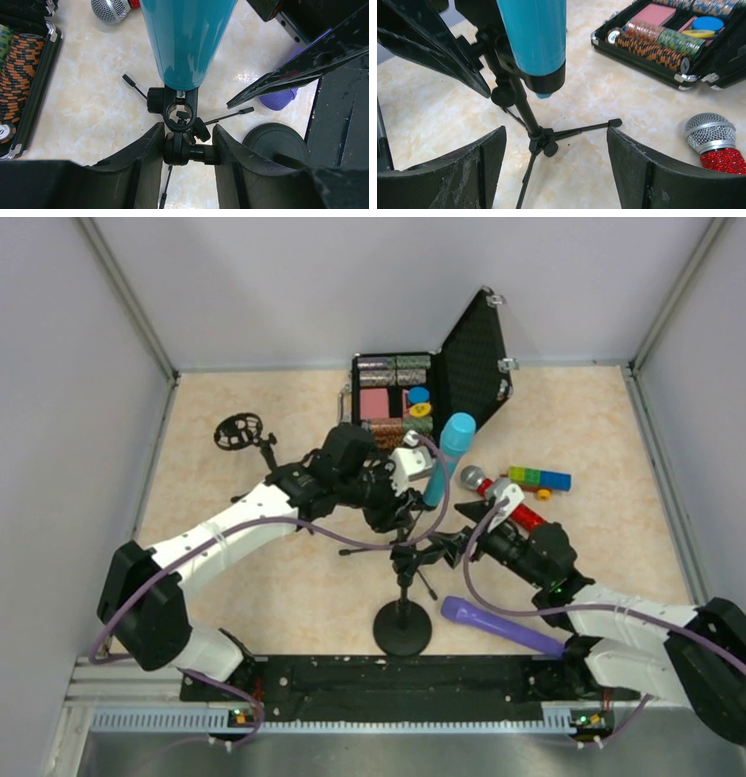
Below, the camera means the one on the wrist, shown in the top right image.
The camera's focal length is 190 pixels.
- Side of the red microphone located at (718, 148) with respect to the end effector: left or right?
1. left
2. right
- 2. right
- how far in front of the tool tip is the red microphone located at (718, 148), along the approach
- 0.6 inches.
